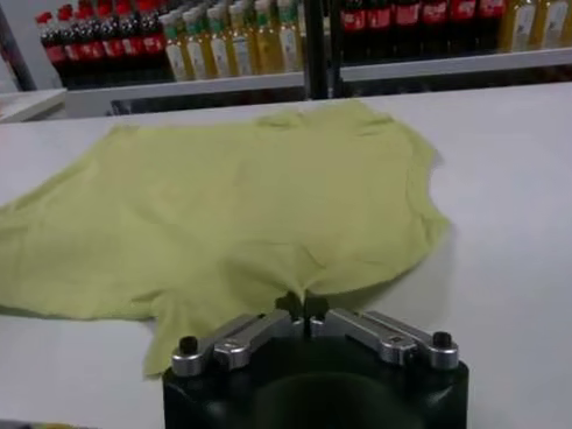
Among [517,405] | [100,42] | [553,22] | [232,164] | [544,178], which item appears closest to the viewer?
[517,405]

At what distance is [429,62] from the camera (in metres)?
1.059

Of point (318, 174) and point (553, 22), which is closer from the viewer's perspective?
point (318, 174)

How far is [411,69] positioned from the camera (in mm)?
1080

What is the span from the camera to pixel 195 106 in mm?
1480

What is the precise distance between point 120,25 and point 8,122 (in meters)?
0.486

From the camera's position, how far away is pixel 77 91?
1.296 meters

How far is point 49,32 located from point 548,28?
146.4 cm

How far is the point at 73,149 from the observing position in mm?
646

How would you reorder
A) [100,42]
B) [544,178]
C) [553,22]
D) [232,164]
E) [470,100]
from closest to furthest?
[544,178] → [232,164] → [470,100] → [553,22] → [100,42]

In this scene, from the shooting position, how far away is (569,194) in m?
0.373

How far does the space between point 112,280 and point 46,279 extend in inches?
2.70

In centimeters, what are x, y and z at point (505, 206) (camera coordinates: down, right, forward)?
(-0.7, 21.4, 37.1)

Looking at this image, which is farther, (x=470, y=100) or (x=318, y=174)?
(x=470, y=100)

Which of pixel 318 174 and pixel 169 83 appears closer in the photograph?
pixel 318 174

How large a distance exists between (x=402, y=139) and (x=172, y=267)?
1.078ft

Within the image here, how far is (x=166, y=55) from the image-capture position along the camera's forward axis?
4.001ft

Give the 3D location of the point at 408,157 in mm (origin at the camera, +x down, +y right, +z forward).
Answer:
(-68, 147, 462)

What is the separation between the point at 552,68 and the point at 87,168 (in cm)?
130.9

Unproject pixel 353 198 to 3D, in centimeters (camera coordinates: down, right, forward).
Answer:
(-1.6, 7.0, 40.1)

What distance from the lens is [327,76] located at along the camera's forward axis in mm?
1060

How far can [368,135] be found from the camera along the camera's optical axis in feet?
1.718

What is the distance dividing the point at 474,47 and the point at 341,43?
0.365 metres
